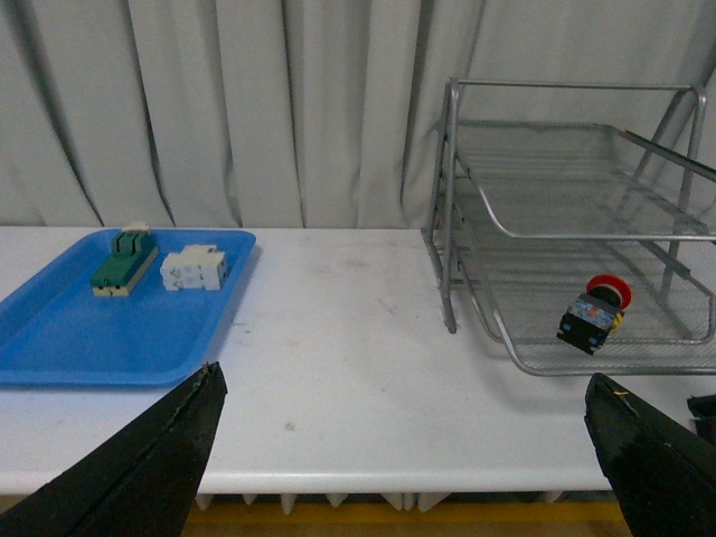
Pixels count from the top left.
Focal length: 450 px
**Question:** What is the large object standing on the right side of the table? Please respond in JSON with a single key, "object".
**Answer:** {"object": "two-tier metal wire rack"}

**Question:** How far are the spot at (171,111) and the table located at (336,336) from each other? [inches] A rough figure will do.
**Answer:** Best guess: 16 inches.

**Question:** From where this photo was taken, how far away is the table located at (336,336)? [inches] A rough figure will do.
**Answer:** Looks like 21 inches.

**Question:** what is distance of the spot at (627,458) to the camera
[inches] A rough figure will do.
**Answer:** 3 inches from the camera.

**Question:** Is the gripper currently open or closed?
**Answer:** The gripper is open.

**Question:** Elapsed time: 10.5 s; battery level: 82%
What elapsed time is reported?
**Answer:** 10.5 s

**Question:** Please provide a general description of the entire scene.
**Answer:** A white table stands in front of a pale grey curtain, with a shallow blue tray holding a green item and a white item on the left. On the right is a metal wire rack with two sloping shelves, the lower of which holds a dark object with a red round part. Two black gripper fingers extend into view from the lower corners.

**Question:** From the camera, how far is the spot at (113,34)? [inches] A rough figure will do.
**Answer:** Roughly 23 inches from the viewpoint.

